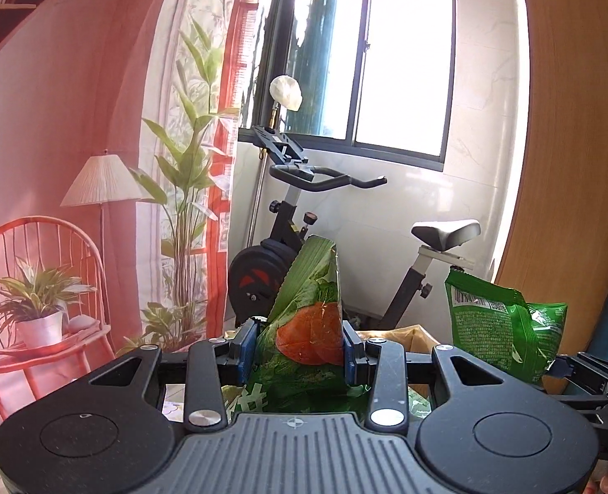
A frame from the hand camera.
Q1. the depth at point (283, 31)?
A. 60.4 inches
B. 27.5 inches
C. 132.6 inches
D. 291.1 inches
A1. A. 60.4 inches

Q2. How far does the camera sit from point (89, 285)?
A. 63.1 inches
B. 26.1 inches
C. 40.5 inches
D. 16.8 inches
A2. B. 26.1 inches

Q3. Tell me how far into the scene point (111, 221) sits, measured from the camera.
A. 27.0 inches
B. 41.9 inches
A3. A. 27.0 inches

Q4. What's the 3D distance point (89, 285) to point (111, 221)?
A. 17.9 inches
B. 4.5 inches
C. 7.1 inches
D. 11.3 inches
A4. C. 7.1 inches

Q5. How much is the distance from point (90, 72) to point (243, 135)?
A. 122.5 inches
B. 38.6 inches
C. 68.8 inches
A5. B. 38.6 inches

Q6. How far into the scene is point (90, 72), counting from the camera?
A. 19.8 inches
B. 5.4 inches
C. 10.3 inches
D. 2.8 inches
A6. A. 19.8 inches

